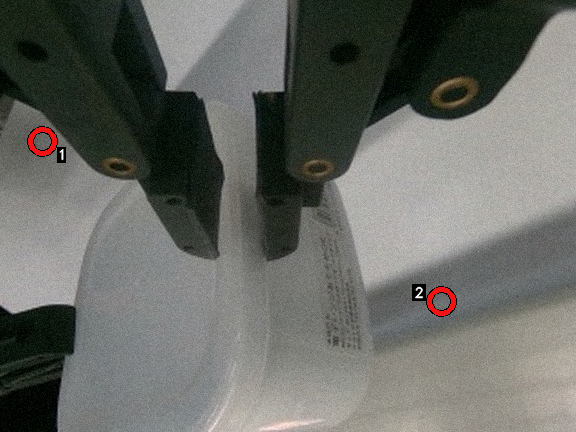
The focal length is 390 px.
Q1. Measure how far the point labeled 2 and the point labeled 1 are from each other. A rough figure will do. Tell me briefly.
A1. Close to 30 cm.

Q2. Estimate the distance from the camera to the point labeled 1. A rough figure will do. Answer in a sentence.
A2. The camera is 27 cm from the point labeled 1.

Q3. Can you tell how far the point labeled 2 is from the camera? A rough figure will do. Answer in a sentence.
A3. It's about 25 cm away.

